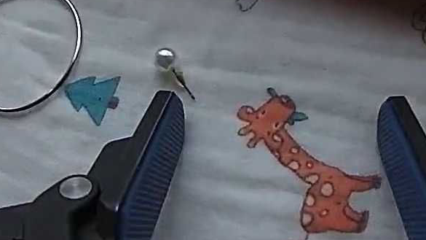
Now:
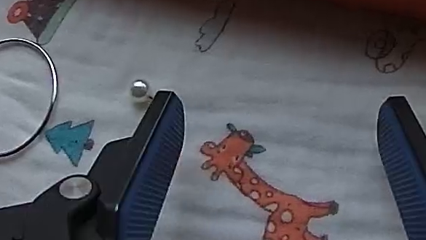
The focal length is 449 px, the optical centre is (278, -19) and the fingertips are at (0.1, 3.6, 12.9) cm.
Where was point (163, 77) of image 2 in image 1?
[199, 35]
